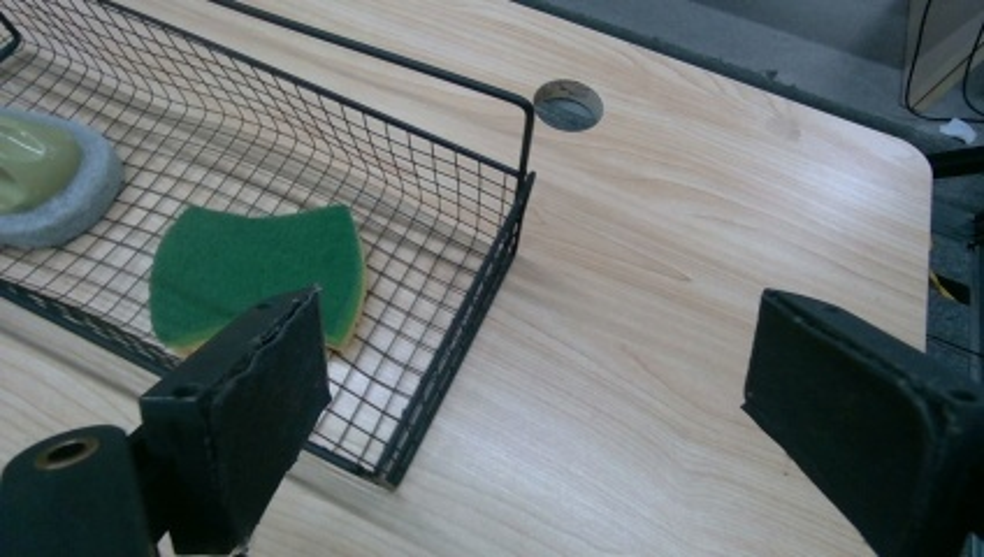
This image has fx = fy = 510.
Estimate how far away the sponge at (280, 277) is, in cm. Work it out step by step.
True size ~ 10.6 cm
Edge pixels: (149, 280), (362, 276)
Size in pixels = sqrt((362 - 149)**2 + (280 - 276)**2) = 213 px
Depth = focal length * true size / size in pixels = 510 * 10.6 / 213 = 25.4 cm
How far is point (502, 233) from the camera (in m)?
0.214
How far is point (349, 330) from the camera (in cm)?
25.2
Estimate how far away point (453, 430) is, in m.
0.249
